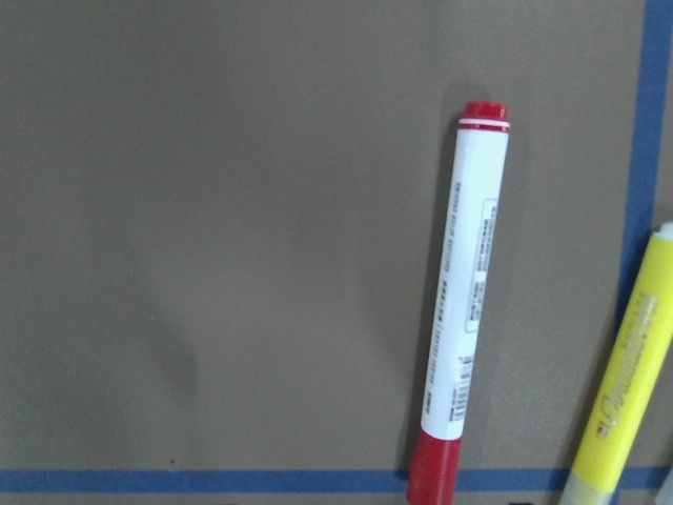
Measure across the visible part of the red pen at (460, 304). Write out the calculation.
True span ≈ 1.6 cm
Edges: (435, 301), (482, 307)
Span in pixels = √((482 − 435)² + (307 − 301)²) = 47 px
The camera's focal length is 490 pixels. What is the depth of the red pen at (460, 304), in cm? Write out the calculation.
Distance = focal length × true span ÷ span in pixels = 490 × 1.6 ÷ 47 = 16.7 cm
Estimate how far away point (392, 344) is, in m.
0.181
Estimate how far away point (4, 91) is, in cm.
15.9
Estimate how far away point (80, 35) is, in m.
0.155
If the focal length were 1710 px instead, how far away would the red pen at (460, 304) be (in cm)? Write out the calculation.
Distance = focal length × true span ÷ span in pixels = 1710 × 1.6 ÷ 47 = 58.2 cm
